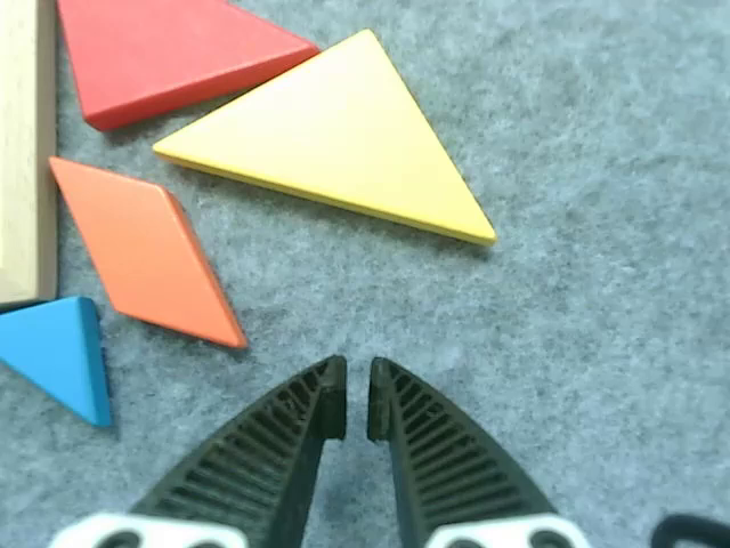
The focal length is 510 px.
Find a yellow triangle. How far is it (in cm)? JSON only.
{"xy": [335, 131], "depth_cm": 13.7}
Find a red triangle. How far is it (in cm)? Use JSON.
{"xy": [148, 57], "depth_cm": 14.2}
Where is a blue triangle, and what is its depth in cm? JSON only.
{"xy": [51, 339], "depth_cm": 13.1}
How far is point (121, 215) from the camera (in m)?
0.136
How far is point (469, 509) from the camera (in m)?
0.081
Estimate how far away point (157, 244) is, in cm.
13.4
